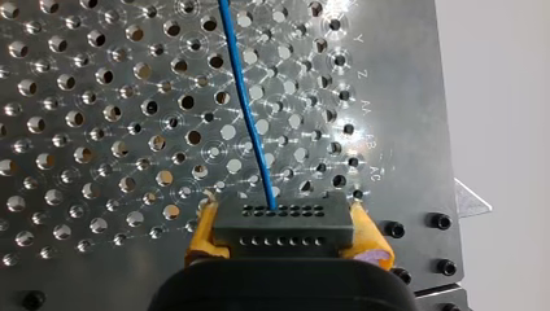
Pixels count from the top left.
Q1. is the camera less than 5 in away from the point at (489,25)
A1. No

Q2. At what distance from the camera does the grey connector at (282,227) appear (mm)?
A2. 110 mm

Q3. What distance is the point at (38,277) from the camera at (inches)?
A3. 8.6 in

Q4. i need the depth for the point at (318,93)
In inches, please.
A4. 8.9 in

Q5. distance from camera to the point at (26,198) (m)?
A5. 0.214 m

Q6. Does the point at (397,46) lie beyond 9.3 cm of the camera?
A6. Yes

